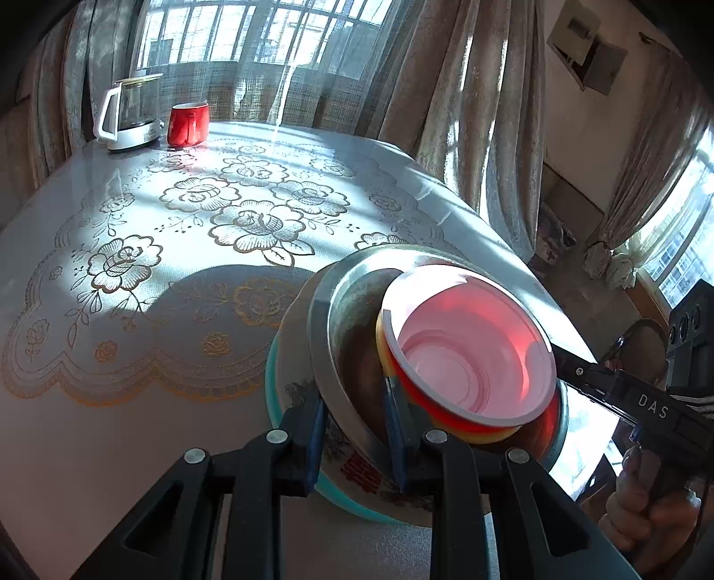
**Is the yellow bowl at column 482, row 435 further away from the camera than the steel bowl at column 352, row 321? Write 1 for yes and 0 for no.**
0

**How much is the distance from the white decorated plate at column 357, row 468 to the translucent pink-white plastic bowl at column 469, row 352? (Unit: inches) Round it. Don't use digits.**
Four inches.

**From where this photo was taken, how far away is the translucent pink-white plastic bowl at column 469, row 352? (Unit: inches) Round it. Don't use digits.**
Seven inches.

**Tell me the distance from the viewpoint to the red mug at column 187, row 122. (Unit: inches) Round it. Don't use digits.**
Fourteen inches.

**From the camera's point of view, is point column 298, row 97 or the white decorated plate at column 357, row 468 farther away?**
Point column 298, row 97.

**What's the distance from my viewpoint to point column 209, row 99? (Unit: inches) Round it. Don't use digits.**
Twenty-six inches.

